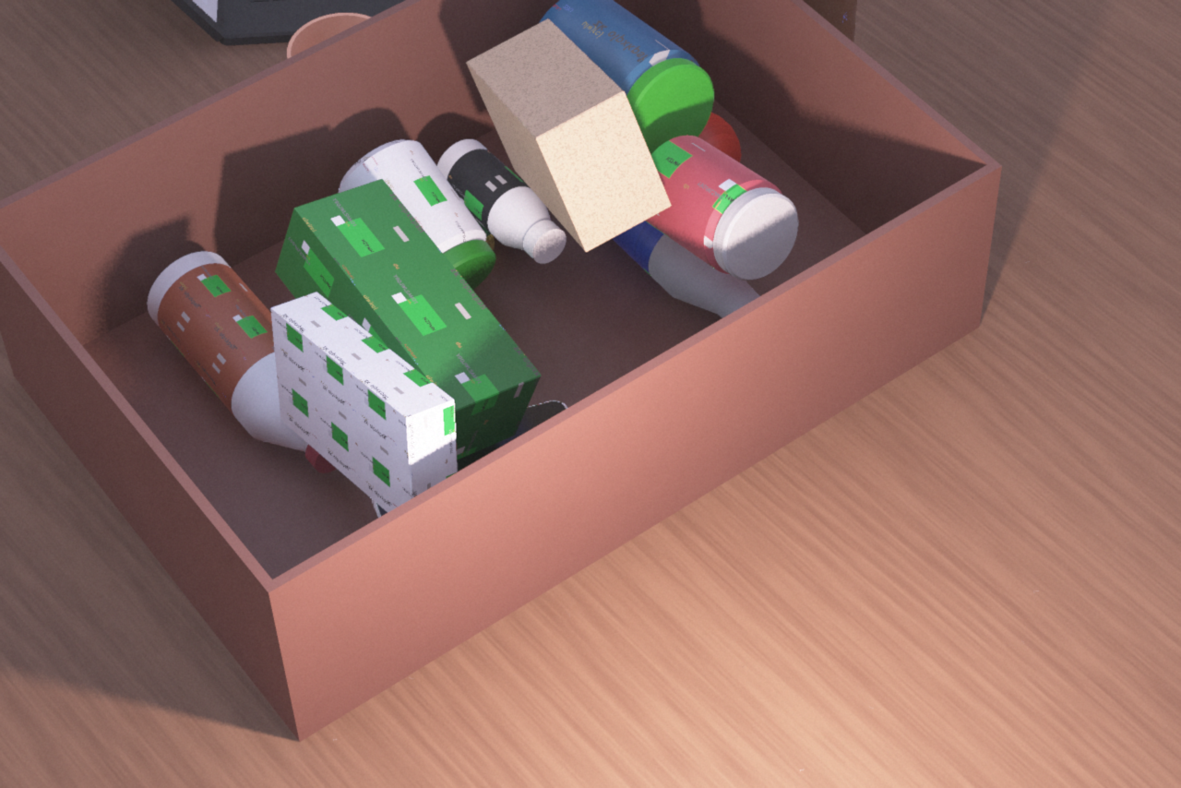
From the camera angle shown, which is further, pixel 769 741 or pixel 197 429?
pixel 197 429

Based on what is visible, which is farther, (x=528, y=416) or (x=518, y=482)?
(x=528, y=416)

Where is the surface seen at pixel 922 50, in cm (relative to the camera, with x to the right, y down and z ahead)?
(27.3, -28.3, 210.5)

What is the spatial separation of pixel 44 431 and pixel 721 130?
556 millimetres

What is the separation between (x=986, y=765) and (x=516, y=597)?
13.20 inches

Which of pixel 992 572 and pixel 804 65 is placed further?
pixel 804 65

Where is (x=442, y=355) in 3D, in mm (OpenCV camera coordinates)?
(-102, -26, 1755)

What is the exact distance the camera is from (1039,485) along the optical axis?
181.3cm

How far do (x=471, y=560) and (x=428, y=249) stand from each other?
254 mm

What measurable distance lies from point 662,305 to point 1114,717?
0.470 m

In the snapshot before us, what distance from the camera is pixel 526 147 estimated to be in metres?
1.804

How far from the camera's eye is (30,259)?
1826mm

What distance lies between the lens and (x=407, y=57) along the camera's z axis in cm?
193.6

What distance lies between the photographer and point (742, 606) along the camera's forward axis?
5.749 feet

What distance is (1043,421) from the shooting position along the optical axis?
1851 mm

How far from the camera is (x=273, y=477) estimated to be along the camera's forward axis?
6.007 feet

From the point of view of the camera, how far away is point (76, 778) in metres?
1.678
